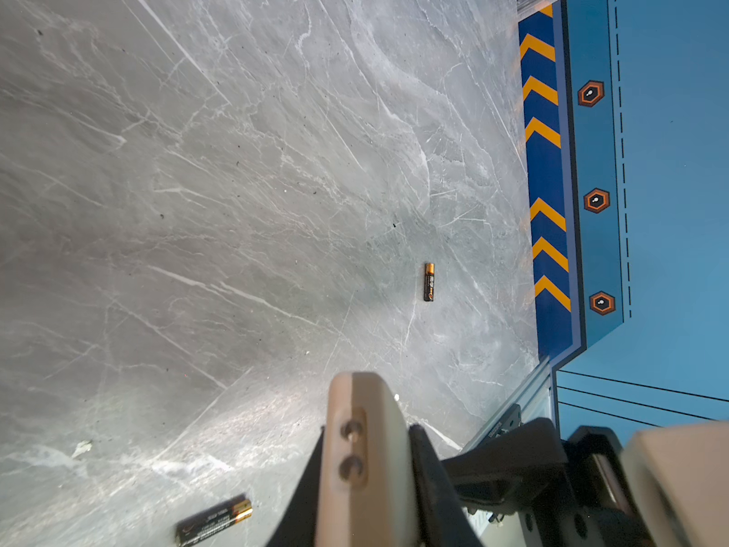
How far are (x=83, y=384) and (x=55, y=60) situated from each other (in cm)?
15.3

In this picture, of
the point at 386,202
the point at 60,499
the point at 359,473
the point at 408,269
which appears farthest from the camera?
the point at 408,269

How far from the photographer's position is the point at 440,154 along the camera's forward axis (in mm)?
397

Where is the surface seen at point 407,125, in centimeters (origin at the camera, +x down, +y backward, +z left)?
(-15.9, -34.8, -5.0)

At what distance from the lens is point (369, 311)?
0.304 metres

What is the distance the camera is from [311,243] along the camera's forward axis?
0.845ft

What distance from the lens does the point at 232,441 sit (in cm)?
21.3

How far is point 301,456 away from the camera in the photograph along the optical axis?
0.250m

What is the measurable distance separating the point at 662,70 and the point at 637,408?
0.594 metres

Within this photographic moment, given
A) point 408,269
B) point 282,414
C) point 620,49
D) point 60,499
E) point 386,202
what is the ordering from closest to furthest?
1. point 60,499
2. point 282,414
3. point 386,202
4. point 408,269
5. point 620,49

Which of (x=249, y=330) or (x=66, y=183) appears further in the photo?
(x=249, y=330)

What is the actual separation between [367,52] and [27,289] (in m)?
0.311

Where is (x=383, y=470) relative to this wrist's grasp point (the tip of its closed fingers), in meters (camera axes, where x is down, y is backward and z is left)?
(-0.012, 0.031, -0.002)

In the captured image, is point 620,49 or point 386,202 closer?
point 386,202

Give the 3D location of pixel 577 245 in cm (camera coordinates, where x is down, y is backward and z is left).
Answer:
(-5.6, -63.9, -45.7)

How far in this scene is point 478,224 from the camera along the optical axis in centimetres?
46.9

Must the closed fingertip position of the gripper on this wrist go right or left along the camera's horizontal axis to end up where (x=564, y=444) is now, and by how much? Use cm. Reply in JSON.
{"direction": "right", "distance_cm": 9.8}

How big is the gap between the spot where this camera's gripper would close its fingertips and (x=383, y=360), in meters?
0.226

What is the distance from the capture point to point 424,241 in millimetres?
368

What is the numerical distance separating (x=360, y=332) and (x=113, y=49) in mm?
249

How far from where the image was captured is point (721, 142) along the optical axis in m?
0.477

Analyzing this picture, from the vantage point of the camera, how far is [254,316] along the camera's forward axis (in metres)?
0.224

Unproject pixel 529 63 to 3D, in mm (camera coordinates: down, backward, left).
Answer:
(-431, -654, -364)

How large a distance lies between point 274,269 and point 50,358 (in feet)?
0.408

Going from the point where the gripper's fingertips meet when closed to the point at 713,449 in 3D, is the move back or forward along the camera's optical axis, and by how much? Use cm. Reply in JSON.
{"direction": "back", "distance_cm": 2.4}

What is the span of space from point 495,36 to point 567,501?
0.635m
